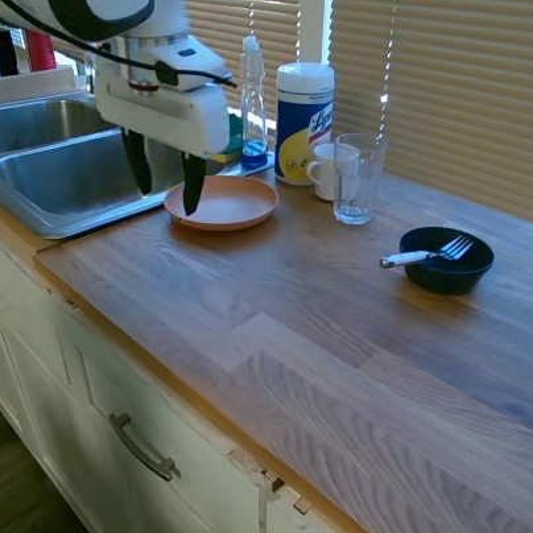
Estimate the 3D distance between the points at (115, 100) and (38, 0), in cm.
19.3
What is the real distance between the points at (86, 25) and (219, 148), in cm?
18.0
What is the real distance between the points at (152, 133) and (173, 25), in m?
0.12
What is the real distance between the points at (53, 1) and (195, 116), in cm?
16.5
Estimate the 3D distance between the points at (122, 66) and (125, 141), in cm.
12.9
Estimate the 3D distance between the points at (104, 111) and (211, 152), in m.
0.18
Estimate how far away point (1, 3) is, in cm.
46.5
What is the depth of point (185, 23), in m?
0.55
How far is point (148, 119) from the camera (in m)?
0.60
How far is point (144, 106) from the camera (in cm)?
59.5
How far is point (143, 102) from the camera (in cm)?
59.5
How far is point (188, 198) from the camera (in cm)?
63.4
